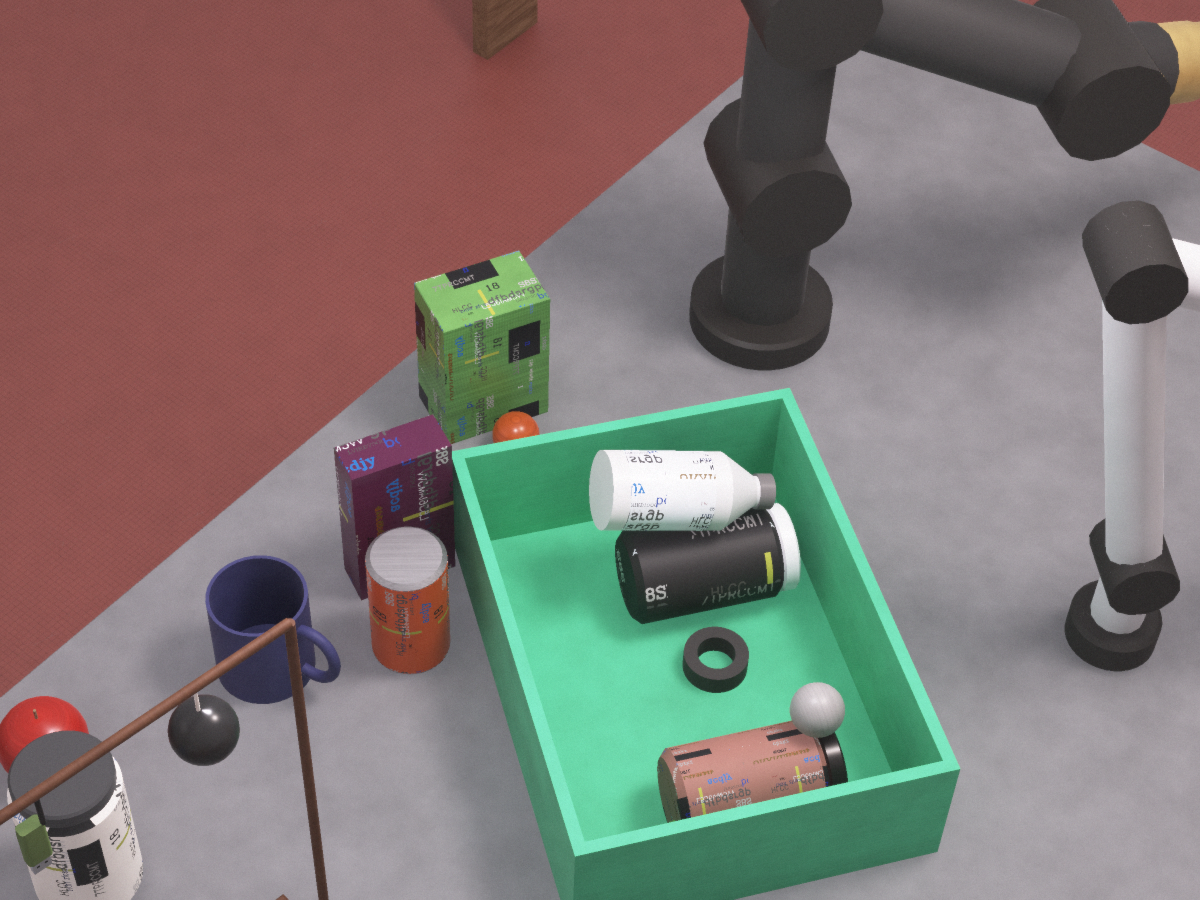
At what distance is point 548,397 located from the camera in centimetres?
208.8

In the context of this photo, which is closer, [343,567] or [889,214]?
[343,567]

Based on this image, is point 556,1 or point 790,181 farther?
point 556,1

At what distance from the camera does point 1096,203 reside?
2.285 meters

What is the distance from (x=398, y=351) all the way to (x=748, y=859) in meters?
1.551

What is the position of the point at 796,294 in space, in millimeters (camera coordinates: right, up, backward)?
(183, 145, -2095)

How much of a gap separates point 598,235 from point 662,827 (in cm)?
76.1

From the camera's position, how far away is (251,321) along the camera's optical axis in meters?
3.169

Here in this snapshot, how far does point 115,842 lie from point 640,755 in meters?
0.427

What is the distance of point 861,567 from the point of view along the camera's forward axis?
1.815m

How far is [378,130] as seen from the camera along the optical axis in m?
3.441

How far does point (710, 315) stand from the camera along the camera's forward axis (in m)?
2.115

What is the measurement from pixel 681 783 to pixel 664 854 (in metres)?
0.074

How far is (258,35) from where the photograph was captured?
11.751ft

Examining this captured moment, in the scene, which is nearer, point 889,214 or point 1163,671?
point 1163,671

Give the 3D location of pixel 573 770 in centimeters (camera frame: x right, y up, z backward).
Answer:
(-2.1, -25.9, -181.8)

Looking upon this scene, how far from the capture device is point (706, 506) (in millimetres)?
1835

